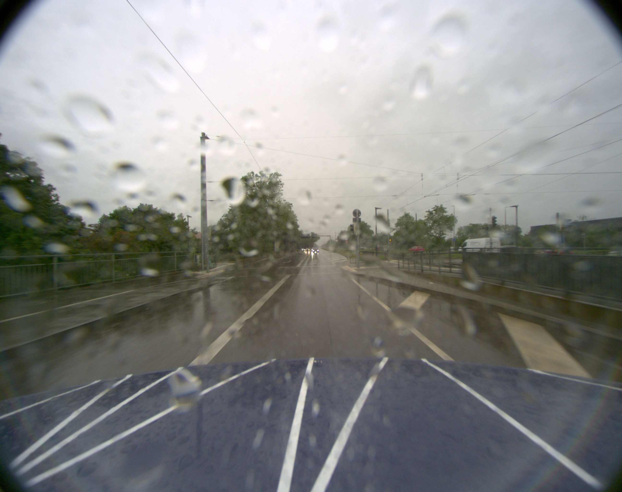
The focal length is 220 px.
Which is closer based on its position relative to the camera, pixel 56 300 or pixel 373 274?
pixel 56 300

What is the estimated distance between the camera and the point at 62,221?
13483 mm

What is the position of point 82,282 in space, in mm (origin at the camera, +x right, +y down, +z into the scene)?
(-9182, 1357, 8722)

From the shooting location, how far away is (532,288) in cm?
487

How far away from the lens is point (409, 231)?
65793 mm

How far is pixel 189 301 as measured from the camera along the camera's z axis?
24.1 ft

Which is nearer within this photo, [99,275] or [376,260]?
[99,275]

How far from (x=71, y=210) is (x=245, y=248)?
716 inches

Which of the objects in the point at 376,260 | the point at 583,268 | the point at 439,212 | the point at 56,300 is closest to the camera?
the point at 583,268

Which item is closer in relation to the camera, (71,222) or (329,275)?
(329,275)

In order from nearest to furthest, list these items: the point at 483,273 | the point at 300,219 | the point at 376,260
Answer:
the point at 483,273, the point at 376,260, the point at 300,219

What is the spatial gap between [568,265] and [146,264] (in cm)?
1573

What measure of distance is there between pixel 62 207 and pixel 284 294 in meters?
16.5

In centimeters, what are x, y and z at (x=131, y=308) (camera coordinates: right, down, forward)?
(-505, 167, 612)

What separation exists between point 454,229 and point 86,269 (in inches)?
2438

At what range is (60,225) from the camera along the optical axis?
484 inches

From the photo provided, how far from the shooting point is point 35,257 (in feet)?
24.3

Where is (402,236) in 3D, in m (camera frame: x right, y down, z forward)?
(31.07, -4.12, 75.41)

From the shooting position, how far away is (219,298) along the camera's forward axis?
7.75 m

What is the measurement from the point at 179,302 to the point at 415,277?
9856 millimetres

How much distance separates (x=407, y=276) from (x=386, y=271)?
97.0 inches

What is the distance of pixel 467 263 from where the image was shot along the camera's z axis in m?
6.94

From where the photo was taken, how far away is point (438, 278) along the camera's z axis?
331 inches
